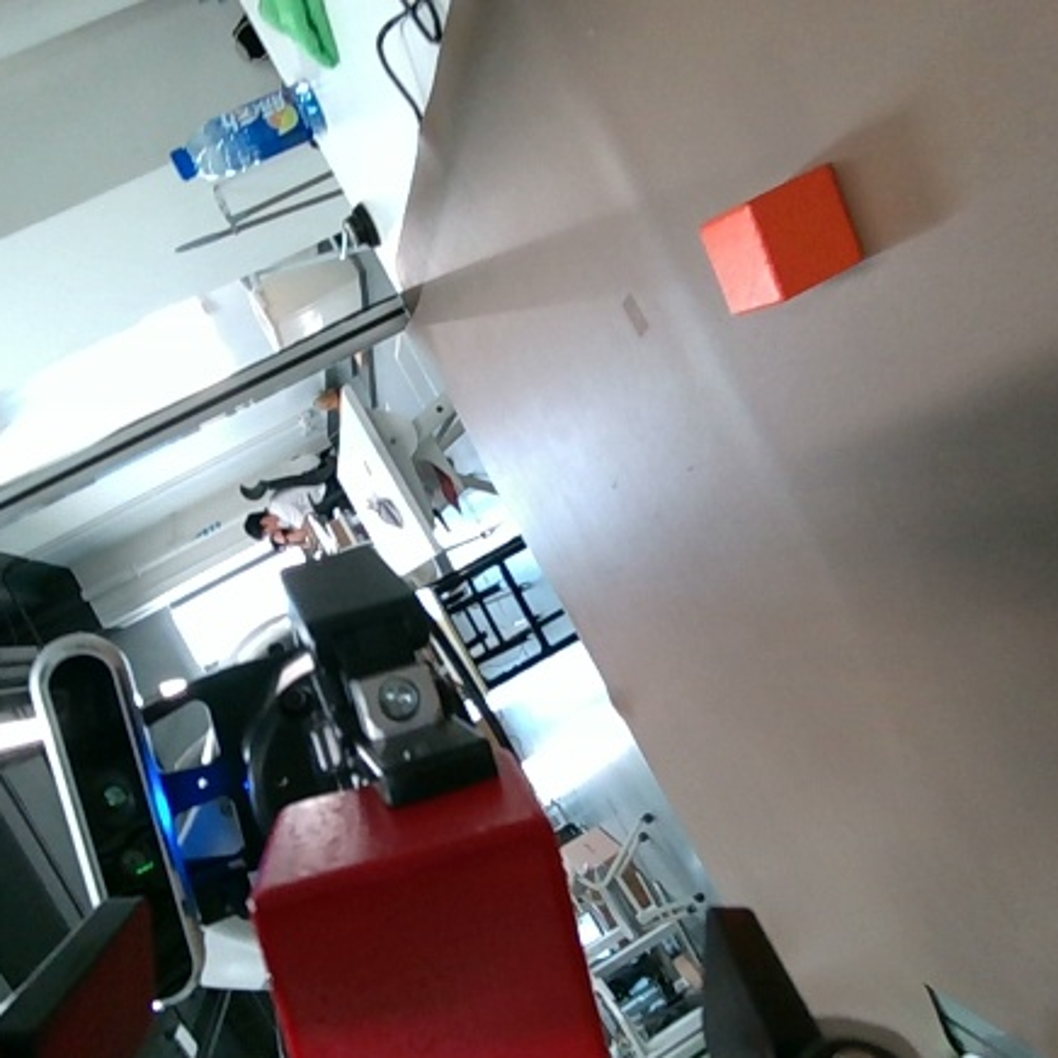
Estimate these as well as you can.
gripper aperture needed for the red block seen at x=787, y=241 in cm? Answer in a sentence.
From the image, the width of the red block seen at x=787, y=241 is estimated at 6.6 cm.
